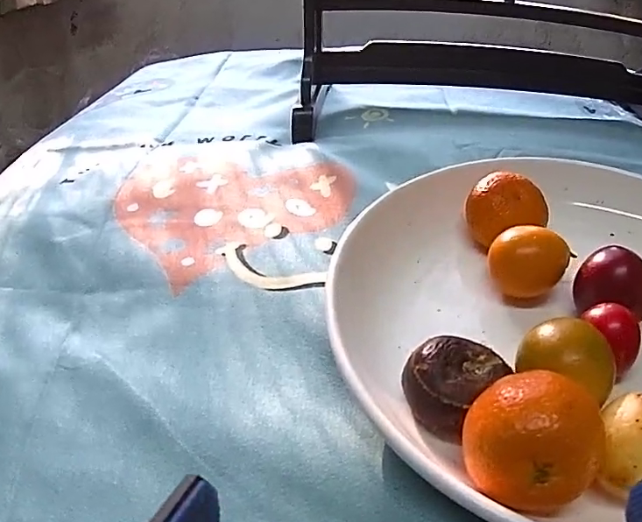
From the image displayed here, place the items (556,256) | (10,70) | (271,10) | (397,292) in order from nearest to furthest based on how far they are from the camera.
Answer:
1. (556,256)
2. (397,292)
3. (271,10)
4. (10,70)

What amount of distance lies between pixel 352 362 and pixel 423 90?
15.62 inches

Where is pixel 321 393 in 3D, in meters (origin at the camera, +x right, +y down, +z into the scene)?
(0.000, 0.054, 0.215)

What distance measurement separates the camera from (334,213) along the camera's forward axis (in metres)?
0.324

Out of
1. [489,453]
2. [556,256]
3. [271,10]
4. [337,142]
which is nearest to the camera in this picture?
[489,453]

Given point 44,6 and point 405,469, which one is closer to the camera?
point 405,469

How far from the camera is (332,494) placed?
0.177 meters

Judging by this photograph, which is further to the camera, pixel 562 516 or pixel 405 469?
pixel 405 469

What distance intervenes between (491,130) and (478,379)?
0.285 meters

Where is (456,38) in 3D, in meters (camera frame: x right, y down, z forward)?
(0.255, -0.459, 1.005)

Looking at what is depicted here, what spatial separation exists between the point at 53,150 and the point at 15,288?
0.647ft

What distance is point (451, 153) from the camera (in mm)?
375

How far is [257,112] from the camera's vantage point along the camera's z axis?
1.590 ft

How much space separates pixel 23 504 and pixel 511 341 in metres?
0.222

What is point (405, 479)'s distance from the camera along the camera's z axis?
0.178m

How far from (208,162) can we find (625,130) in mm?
366

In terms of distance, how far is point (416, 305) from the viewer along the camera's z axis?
0.249 metres

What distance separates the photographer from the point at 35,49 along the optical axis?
3.562 ft

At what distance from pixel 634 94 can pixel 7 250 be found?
1.765 feet

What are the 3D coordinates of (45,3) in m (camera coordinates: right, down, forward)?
(-0.572, -0.524, 0.891)

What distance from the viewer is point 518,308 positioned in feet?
0.800

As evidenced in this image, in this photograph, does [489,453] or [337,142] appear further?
[337,142]

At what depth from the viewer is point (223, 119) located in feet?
1.548
